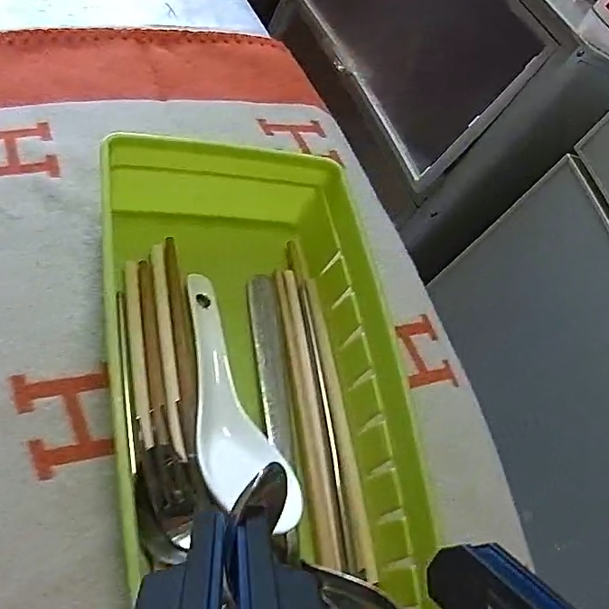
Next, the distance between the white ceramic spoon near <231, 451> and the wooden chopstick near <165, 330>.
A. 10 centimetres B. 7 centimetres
B. 7 centimetres
